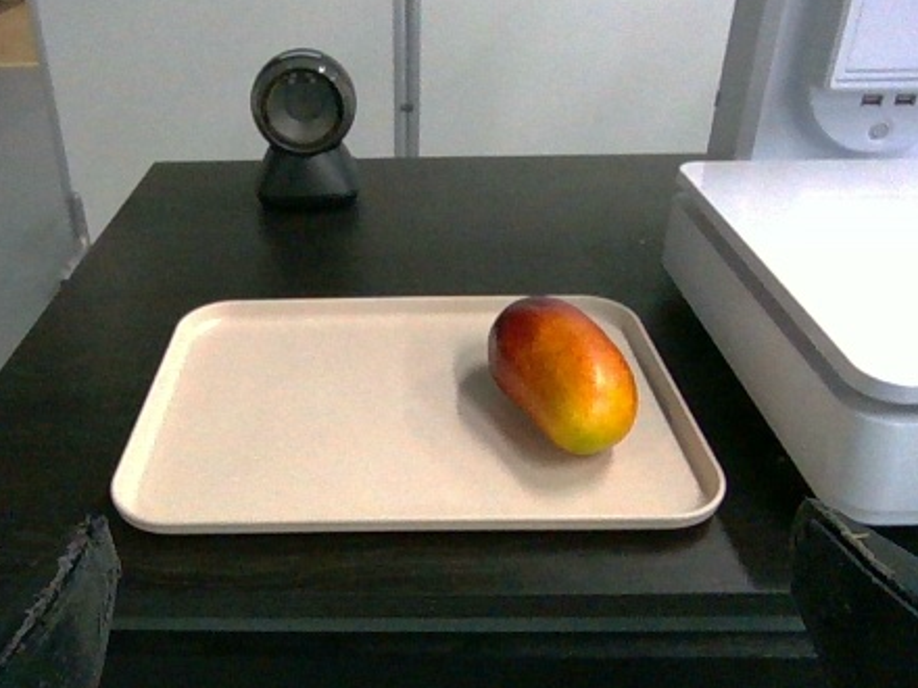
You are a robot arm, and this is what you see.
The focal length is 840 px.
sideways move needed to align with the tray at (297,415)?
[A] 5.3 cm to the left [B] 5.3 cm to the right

A

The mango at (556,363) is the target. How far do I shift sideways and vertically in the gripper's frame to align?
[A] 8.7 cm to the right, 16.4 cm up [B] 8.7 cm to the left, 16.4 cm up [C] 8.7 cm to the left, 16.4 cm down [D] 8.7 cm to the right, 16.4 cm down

D

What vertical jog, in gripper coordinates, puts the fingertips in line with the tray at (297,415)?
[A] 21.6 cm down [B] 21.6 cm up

A

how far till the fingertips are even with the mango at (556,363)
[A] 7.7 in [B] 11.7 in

B

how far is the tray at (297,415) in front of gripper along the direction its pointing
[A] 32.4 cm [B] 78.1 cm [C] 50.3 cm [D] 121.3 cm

A

